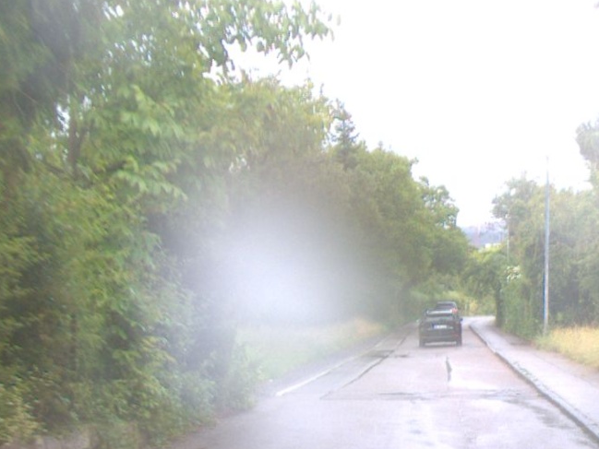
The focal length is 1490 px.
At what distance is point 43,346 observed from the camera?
40.6 feet

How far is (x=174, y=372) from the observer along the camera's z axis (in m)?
18.1

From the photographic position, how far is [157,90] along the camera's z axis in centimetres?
1615

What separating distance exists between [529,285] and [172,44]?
44.1 m

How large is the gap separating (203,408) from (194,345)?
1.00m

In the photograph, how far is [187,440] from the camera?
16.8 meters

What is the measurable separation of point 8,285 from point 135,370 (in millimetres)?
5682

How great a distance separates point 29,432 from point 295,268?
5940 centimetres

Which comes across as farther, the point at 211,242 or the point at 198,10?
the point at 211,242

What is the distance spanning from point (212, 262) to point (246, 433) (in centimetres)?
309

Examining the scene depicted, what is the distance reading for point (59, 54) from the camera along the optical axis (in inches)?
423

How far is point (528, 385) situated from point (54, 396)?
1825 cm

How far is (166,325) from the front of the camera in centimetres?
1634

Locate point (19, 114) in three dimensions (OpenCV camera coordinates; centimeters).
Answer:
(-194, -72, 1084)

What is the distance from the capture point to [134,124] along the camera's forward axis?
1493 centimetres

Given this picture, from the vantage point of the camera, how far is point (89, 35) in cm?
1069

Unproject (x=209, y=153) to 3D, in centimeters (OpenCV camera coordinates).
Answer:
(-92, -70, 1581)

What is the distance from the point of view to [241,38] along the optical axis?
16.2 meters

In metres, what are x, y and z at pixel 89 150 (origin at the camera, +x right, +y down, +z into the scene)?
(-2.51, -0.84, 18.50)
